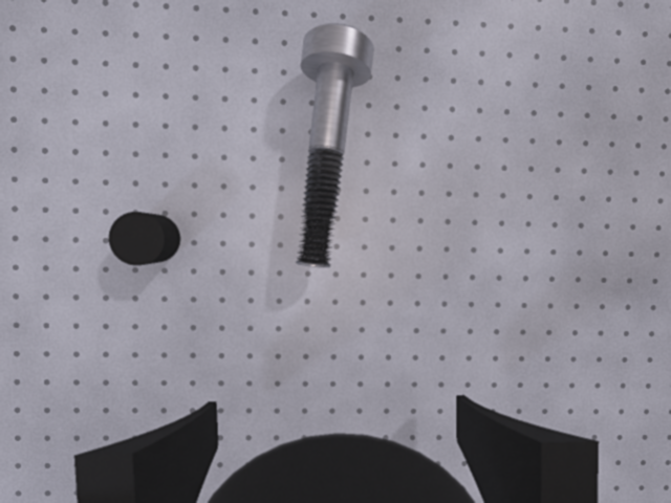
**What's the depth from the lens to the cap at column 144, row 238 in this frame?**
~10.7 cm

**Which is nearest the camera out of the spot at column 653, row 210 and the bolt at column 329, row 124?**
the bolt at column 329, row 124

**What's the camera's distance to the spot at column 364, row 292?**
~12.4 cm

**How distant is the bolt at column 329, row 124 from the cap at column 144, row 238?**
~6.8 cm

